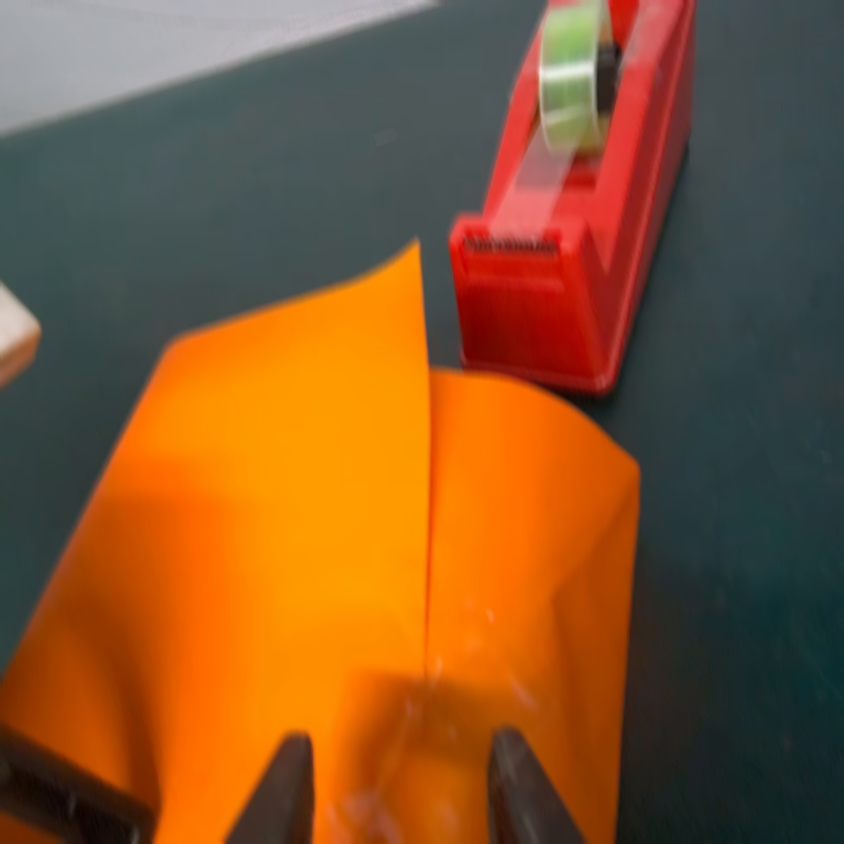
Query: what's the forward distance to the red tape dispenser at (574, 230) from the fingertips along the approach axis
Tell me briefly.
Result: Looks like 4.7 inches.
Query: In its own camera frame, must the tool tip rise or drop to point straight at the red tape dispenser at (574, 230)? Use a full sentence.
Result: Go up to aim at the red tape dispenser at (574, 230).
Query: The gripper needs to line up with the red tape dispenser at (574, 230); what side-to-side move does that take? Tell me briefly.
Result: Best guess: 2.2 inches to the right.
